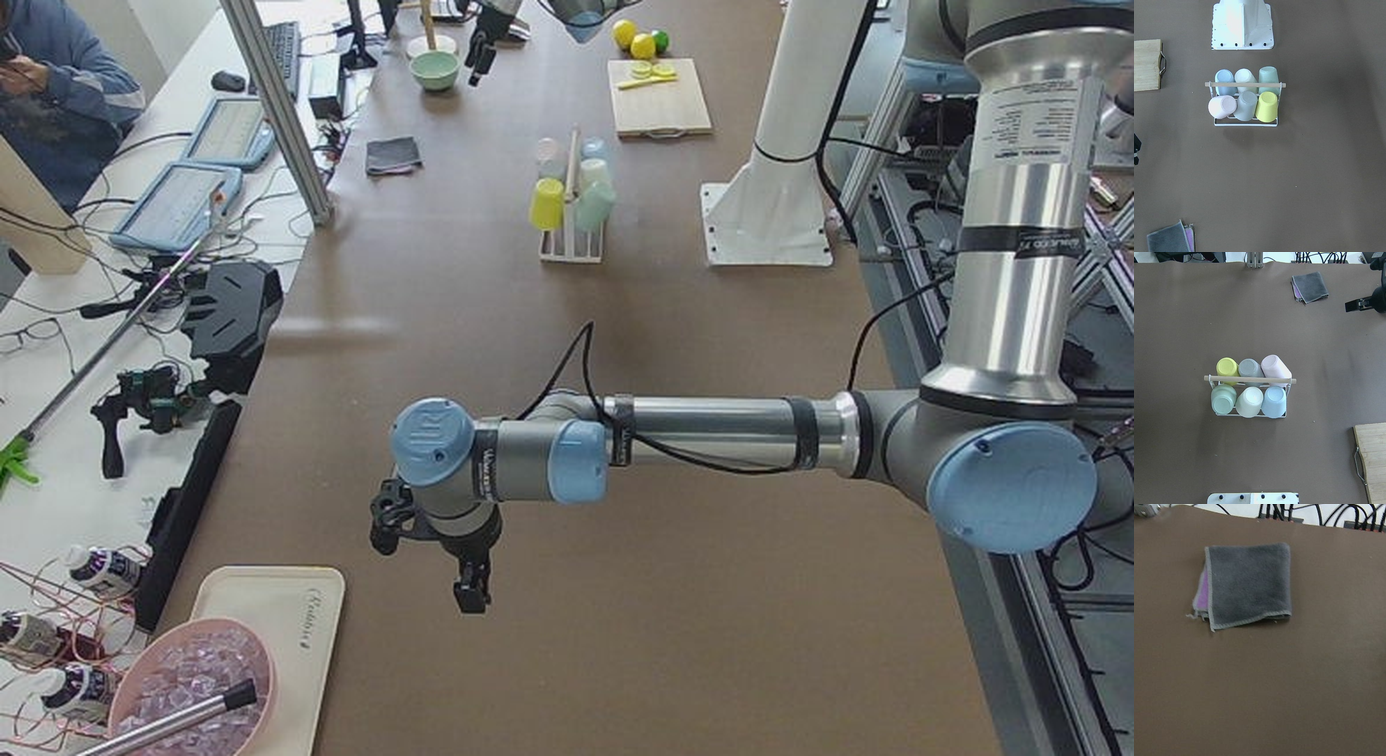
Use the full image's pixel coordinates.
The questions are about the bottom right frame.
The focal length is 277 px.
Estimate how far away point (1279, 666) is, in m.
0.33
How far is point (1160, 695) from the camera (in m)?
0.32
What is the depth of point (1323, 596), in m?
0.37
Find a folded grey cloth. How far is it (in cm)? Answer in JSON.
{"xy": [1247, 584], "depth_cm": 37.8}
